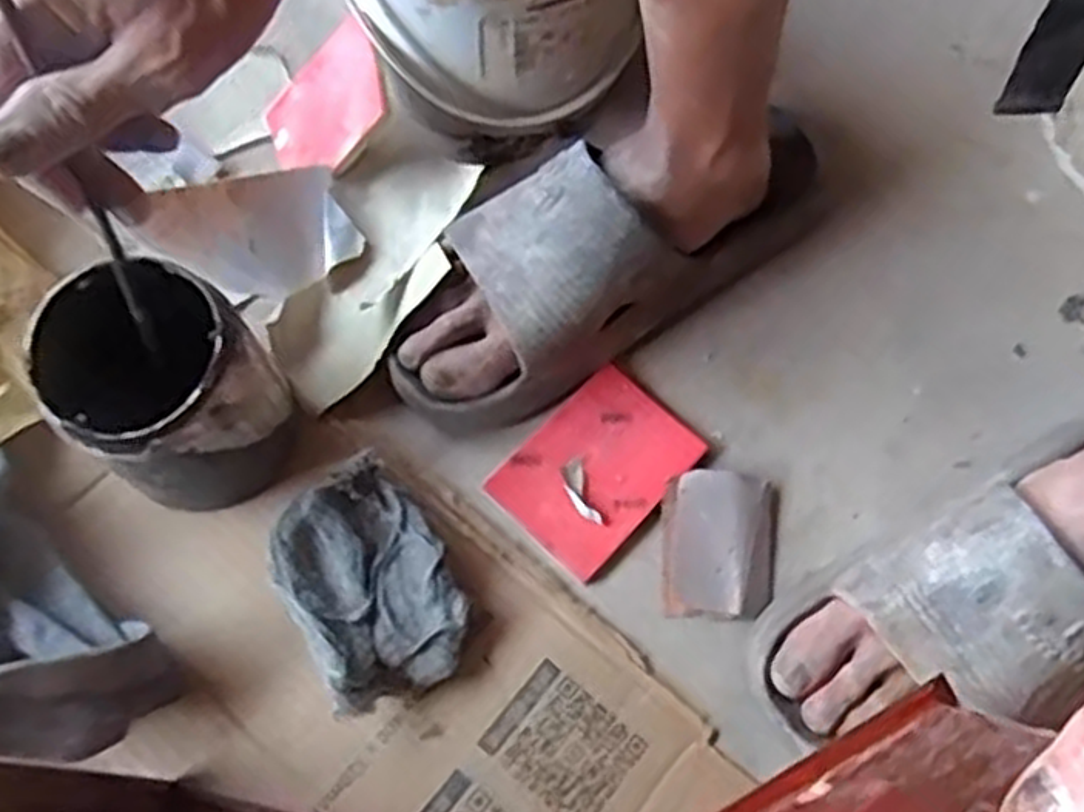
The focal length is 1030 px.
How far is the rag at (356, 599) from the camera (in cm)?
50.2
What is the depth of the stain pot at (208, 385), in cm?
48.5
